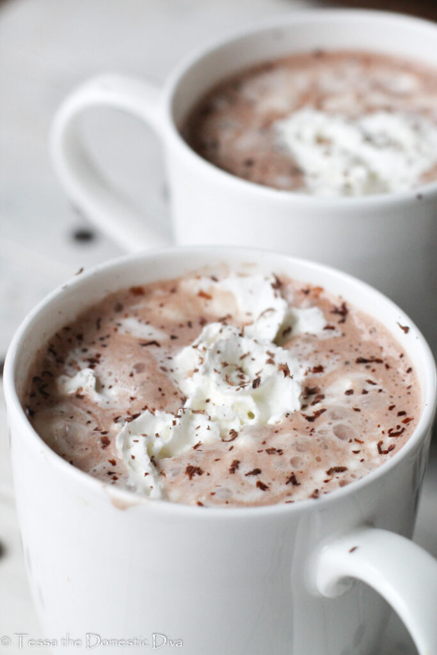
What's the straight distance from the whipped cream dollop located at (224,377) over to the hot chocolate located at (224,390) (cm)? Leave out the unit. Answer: 0.5
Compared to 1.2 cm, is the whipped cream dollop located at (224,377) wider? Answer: yes
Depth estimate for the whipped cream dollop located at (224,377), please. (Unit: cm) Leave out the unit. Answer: 29.6
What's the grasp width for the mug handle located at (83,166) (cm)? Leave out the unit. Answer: 3.2
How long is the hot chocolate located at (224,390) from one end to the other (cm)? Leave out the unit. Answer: 8.0
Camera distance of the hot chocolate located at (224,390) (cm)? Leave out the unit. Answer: 29.2
